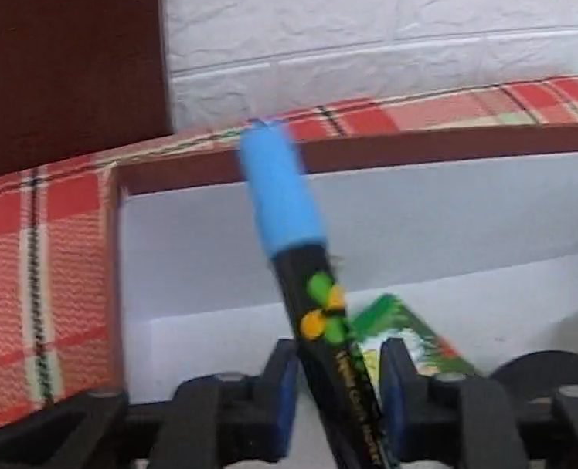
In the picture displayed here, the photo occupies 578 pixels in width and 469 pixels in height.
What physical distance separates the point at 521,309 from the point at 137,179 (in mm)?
209

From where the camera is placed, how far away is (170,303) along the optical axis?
26.2cm

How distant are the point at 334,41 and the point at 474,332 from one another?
241 mm

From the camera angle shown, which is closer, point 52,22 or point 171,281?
point 171,281

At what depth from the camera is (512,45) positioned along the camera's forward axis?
475 millimetres

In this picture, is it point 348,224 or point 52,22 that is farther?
point 52,22

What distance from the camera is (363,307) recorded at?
0.932ft

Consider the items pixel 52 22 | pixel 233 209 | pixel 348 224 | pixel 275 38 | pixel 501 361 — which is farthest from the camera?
pixel 275 38

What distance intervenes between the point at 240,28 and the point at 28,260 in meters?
0.205

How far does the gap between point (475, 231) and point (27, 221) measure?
24.7cm

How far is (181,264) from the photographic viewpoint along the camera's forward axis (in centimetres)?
24.0

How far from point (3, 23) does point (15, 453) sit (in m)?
0.282

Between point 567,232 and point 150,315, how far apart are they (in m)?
0.224

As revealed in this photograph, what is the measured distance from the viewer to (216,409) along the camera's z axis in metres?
0.090

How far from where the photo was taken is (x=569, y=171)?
0.820 feet

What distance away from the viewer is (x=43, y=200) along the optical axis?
0.322 meters

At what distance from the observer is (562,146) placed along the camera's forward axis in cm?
23.7

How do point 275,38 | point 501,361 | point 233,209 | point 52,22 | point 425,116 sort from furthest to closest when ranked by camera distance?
1. point 425,116
2. point 275,38
3. point 52,22
4. point 501,361
5. point 233,209

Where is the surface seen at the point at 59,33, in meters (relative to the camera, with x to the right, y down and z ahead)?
(-0.135, -0.115, 0.302)

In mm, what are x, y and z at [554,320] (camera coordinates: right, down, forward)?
(143, 48, 288)

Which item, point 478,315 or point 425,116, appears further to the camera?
point 425,116

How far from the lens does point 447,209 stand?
253 millimetres

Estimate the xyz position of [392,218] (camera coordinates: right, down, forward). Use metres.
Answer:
(0.045, -0.007, 0.249)
